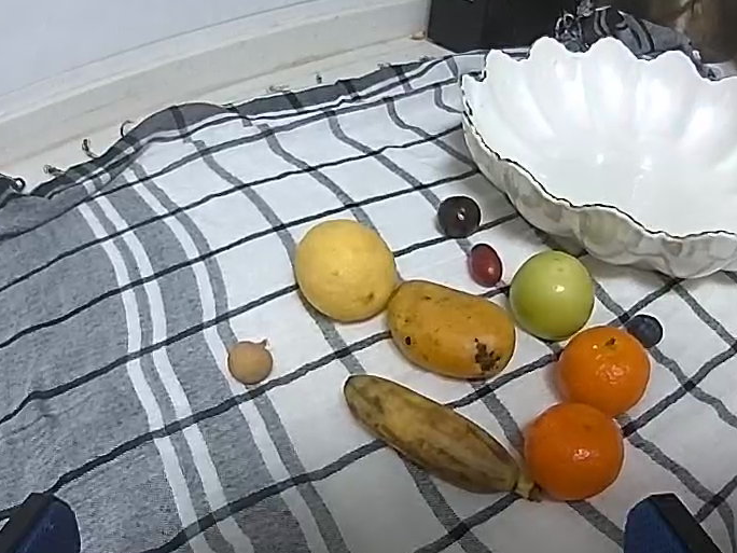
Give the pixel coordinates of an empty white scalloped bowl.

(648, 166)

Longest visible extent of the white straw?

I can't answer that: there isn't a white straw in the photo.

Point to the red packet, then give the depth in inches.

The camera can't see the red packet from here.

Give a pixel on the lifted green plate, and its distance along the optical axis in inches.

I'd need a view that shows the lifted green plate, and this one doesn't.

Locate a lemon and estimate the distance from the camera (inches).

(346, 268), 13.8 inches

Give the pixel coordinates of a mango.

(452, 328)

